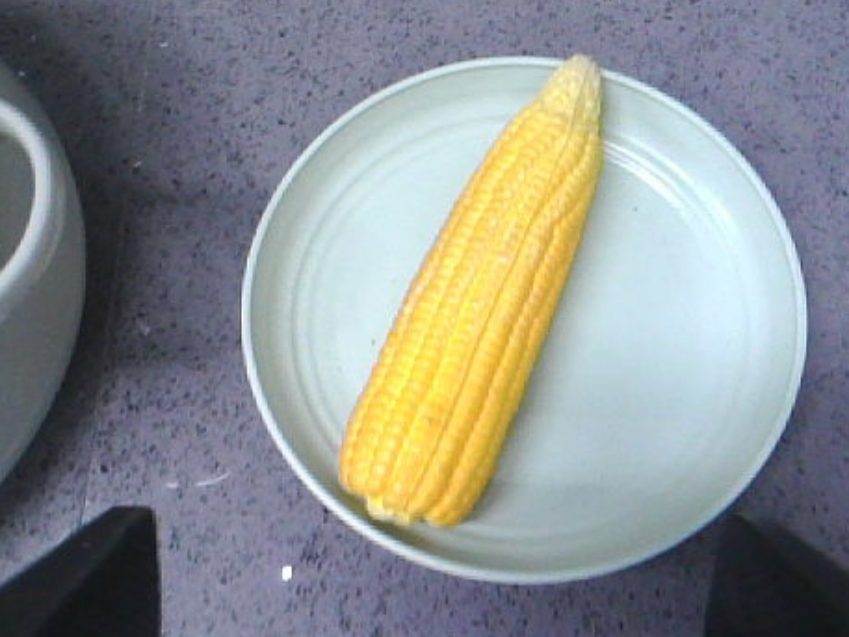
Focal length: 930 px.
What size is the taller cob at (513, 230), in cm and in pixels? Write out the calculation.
True size: about 18.0 cm
Edge pixels: (389, 520), (588, 58)
Apparent size = sqrt((588 - 389)^2 + (520 - 58)^2) = 503 px
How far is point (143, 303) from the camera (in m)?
0.36
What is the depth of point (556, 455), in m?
0.33
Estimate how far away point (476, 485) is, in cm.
29.7
